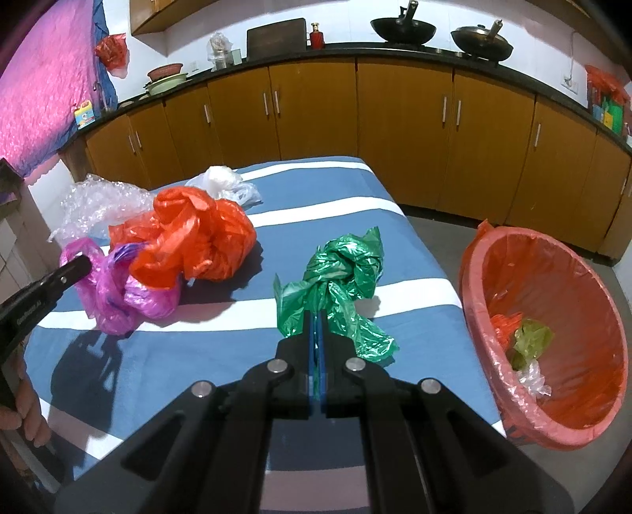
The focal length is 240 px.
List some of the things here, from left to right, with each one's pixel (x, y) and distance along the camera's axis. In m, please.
- wooden cabinet: [151, 137]; 1.060 m
- red plastic bag: [189, 232]; 0.154 m
- wooden cabinet: [190, 118]; 1.086 m
- clear plastic bag: [219, 182]; 0.292 m
- wooden cabinet: [242, 105]; 0.968 m
- wooden cabinet: [315, 109]; 0.901 m
- wooden cabinet: [405, 108]; 0.776 m
- wooden cabinet: [490, 120]; 0.653 m

